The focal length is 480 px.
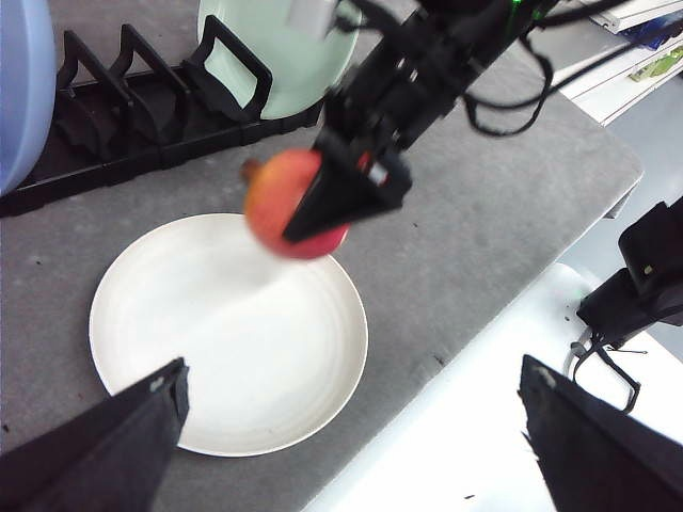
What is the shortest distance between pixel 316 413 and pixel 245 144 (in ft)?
0.983

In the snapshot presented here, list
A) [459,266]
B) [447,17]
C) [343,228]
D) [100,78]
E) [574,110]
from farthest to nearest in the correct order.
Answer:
[574,110] > [459,266] > [100,78] > [343,228] > [447,17]

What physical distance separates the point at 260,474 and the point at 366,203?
19.9 centimetres

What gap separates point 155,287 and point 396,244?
24.1 centimetres

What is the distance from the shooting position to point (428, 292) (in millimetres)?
486

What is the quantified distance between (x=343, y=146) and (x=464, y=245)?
276 mm

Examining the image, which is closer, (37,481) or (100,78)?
(37,481)

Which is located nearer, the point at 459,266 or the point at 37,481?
the point at 37,481

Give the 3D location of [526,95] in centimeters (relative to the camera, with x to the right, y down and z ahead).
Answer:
(29.2, -27.2, 83.0)

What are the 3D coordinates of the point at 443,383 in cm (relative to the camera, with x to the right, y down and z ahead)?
(7.8, 11.3, 42.8)

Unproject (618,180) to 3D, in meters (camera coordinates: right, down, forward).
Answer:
(0.409, -0.116, 0.758)

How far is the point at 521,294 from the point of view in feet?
1.739

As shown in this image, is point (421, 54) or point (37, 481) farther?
point (421, 54)

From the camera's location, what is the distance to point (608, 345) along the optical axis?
52.4 centimetres

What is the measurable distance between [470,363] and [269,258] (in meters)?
0.209

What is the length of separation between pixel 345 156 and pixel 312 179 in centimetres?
2.7

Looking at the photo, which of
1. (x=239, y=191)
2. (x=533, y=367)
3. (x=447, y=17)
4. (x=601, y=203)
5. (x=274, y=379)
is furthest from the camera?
(x=601, y=203)

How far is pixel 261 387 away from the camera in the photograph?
0.367 metres

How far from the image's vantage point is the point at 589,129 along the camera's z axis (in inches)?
32.83

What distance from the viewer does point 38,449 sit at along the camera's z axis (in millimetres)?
81

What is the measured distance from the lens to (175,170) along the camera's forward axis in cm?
46.8

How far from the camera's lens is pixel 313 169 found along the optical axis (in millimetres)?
315

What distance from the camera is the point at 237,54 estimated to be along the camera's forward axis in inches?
19.59
